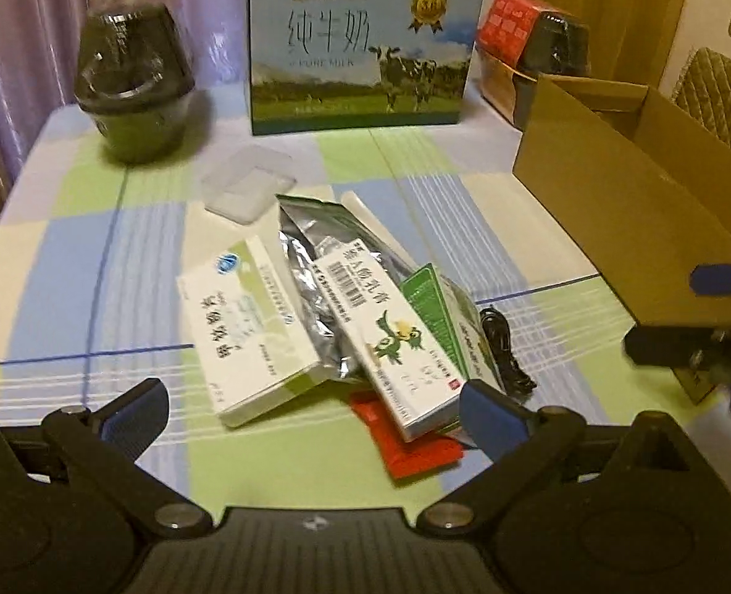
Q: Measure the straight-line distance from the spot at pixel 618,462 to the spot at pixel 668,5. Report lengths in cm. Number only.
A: 108.4
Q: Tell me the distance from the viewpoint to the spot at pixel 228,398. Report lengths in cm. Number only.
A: 25.0
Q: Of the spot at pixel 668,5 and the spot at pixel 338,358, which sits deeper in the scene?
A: spot at pixel 668,5
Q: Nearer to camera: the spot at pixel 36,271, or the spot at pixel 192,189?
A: spot at pixel 36,271
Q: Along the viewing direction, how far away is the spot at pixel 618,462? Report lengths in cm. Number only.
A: 7.3
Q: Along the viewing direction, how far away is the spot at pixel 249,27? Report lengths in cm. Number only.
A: 38.9
